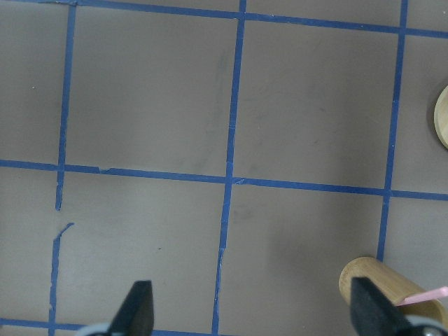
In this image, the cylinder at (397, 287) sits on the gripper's right.
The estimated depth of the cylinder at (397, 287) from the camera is 381 millimeters.
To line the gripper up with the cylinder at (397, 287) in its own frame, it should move 190 millimeters right and 103 millimeters down.
